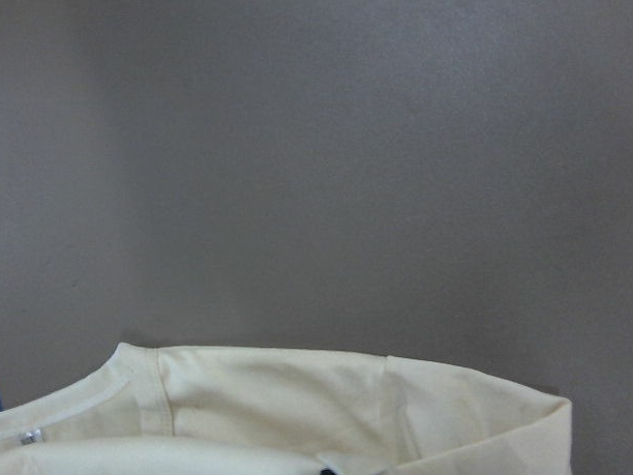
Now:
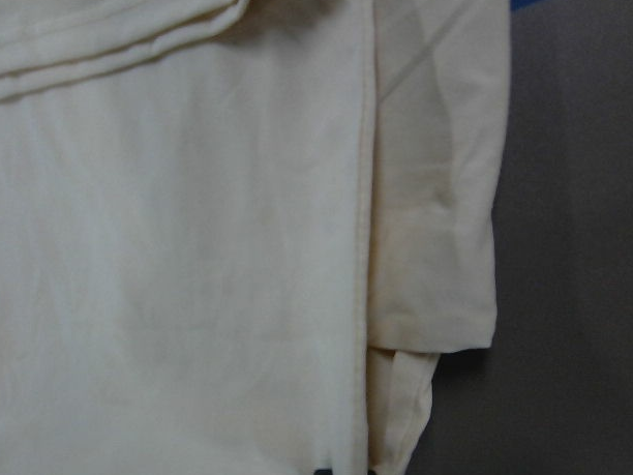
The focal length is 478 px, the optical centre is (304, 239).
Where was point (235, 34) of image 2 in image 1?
out of view
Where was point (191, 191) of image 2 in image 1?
out of view
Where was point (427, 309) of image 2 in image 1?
out of view
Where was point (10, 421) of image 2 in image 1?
out of view
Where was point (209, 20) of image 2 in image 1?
out of view
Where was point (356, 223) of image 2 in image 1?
out of view
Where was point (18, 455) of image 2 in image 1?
out of view
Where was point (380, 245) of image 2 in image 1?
out of view
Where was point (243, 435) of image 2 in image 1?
out of view
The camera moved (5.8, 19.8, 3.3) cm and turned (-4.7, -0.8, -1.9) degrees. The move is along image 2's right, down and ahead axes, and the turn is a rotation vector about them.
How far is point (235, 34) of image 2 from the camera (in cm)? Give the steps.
In image 1: out of view, so can't triangulate
Depth ≈ 19.3 cm
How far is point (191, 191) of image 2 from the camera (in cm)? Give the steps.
In image 1: out of view, so can't triangulate
Depth ≈ 20.0 cm
